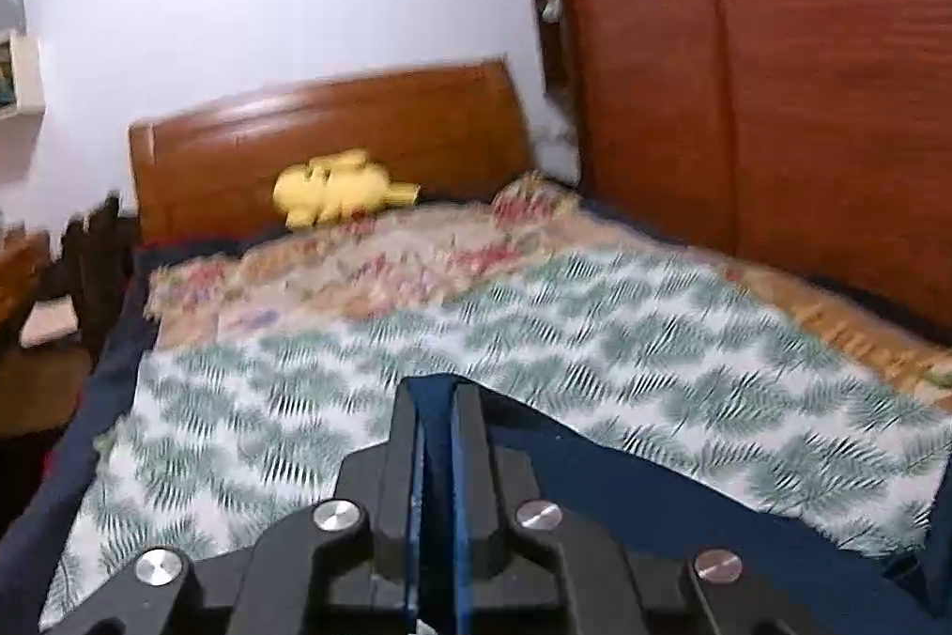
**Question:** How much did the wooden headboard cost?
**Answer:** The photo can't tell me that.

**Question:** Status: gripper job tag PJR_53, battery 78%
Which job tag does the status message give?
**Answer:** PJR_53

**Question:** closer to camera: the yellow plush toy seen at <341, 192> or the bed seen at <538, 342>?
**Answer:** The bed.

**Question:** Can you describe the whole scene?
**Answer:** This is a bedroom with a wooden-headboard bed, a pale wall behind it and large reddish-brown wooden panels on the right. The bed is spread with a floral cloth and a white cloth with green leaves, and a yellow plush toy lies near the headboard. In the foreground, a black gripper pinches a piece of dark blue fabric.

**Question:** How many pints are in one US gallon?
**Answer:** 8 pints

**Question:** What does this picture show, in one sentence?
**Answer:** A black gripper holds dark blue fabric in front of a bed covered with patterned cloths, with a yellow plush toy near the headboard.

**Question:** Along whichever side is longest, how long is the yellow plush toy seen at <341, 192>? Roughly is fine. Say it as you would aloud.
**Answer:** Forty centimetres.

